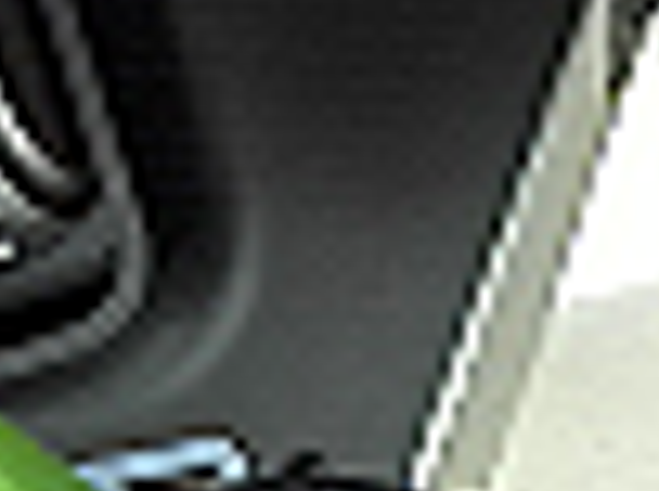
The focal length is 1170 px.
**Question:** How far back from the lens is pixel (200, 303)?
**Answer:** ~42.6 centimeters

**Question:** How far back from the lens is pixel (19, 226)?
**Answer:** ~38.6 centimeters

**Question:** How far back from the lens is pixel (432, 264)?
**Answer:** ~41.3 centimeters

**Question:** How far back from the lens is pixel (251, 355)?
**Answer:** ~42.5 centimeters

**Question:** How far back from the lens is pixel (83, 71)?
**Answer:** ~39.8 centimeters

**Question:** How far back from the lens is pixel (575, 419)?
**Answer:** ~74.8 centimeters

